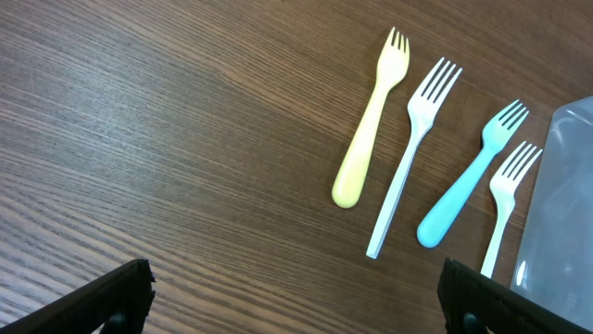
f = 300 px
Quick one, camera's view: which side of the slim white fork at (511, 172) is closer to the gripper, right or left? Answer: Left.
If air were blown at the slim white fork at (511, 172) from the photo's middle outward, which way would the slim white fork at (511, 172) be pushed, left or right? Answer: Right.
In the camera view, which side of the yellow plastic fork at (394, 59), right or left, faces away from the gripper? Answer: Right.
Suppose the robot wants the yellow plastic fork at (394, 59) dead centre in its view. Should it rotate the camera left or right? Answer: Right.
